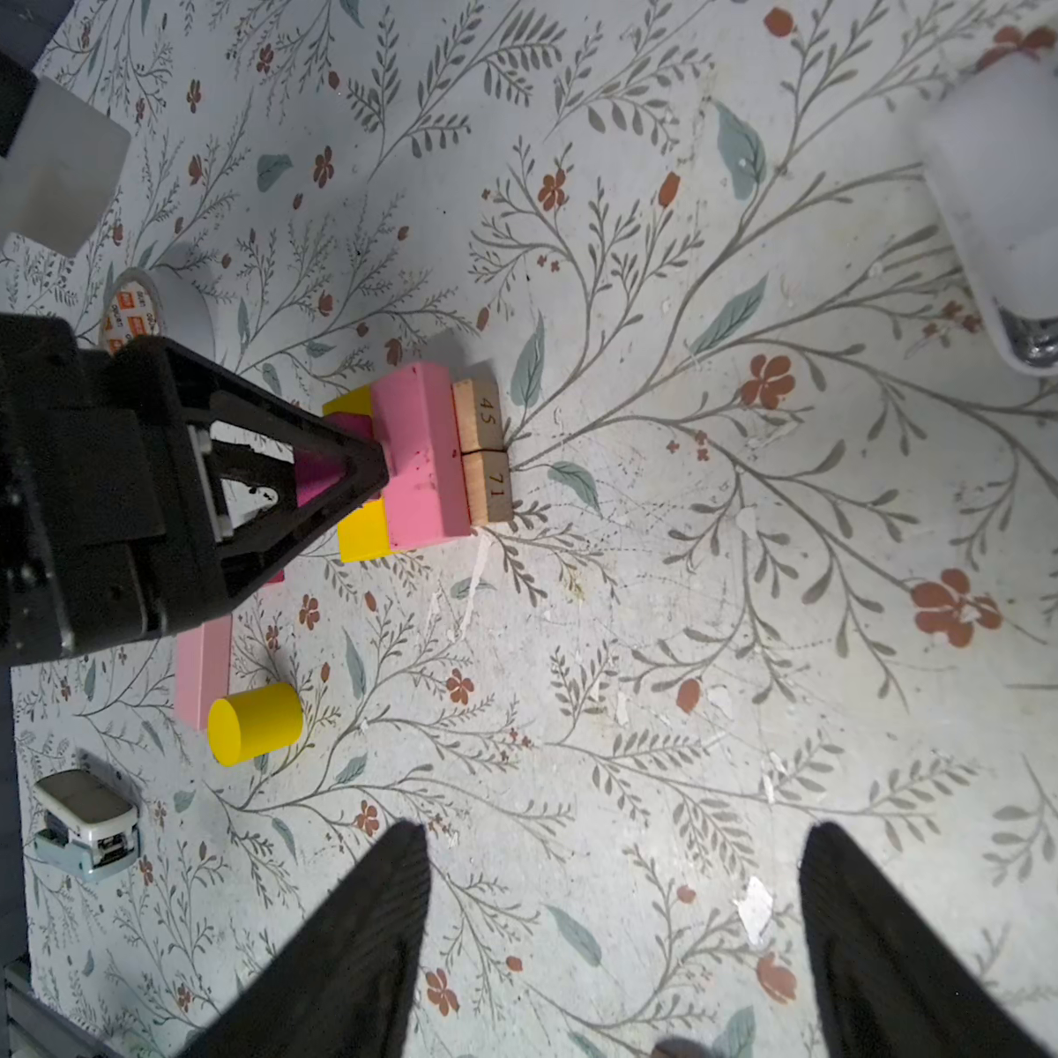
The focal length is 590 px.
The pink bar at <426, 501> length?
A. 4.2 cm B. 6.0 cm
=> B. 6.0 cm
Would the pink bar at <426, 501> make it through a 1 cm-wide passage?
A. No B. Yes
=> A. No
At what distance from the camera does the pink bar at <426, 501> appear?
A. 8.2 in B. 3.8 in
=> A. 8.2 in
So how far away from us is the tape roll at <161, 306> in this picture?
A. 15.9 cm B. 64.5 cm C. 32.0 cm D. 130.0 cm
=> C. 32.0 cm
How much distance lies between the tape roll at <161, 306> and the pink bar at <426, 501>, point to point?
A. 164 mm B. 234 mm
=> B. 234 mm
